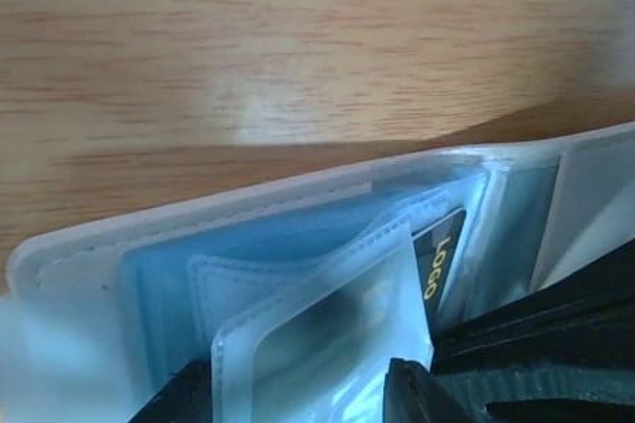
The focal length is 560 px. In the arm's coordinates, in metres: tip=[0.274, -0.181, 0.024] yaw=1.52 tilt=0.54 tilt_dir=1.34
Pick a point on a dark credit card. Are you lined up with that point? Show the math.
Dark credit card: pixel (436, 244)
Where the gripper would land: (300, 384)
Offset right in the image ~ 0.032 m
Offset up in the image ~ 0.015 m
Image right, in the arm's axes = (cos(yaw), sin(yaw)) = (cos(1.52), sin(1.52)) = (0.051, 0.999)
Image up, in the arm's axes = (-sin(yaw), cos(yaw)) = (-0.999, 0.051)
Move = offset right * image right + offset up * image up = 0.032 * (0.051, 0.999) + 0.015 * (-0.999, 0.051) = (-0.013, 0.033) m
New position = tip + move = (0.274, -0.181) + (-0.013, 0.033) = (0.261, -0.148) m
Length of the move = sqrt((-0.013)**2 + 0.033**2) = 0.035 m
Lined up (within 0.02 m)? 0.035 >= 0.02, so no
